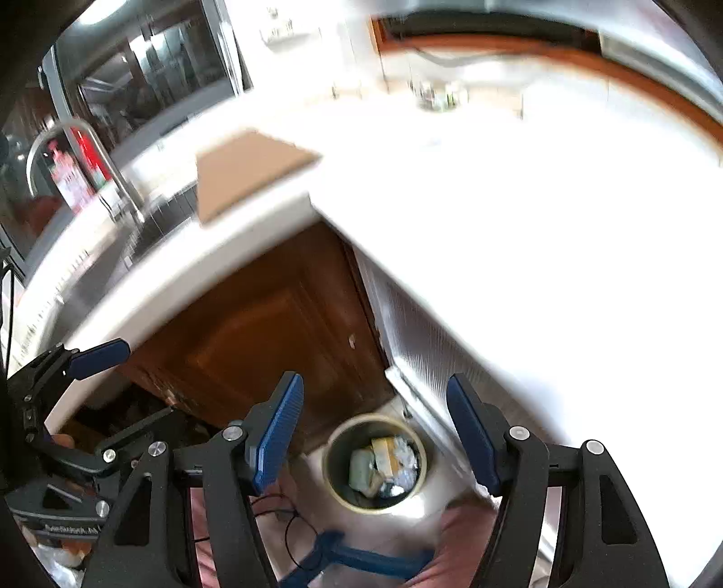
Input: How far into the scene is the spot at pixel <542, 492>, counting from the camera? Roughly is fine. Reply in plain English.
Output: 5 cm, roughly.
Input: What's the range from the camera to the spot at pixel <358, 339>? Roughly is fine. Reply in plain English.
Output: Maybe 49 cm.
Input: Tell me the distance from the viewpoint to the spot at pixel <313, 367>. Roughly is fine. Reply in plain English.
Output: About 47 cm from the camera.
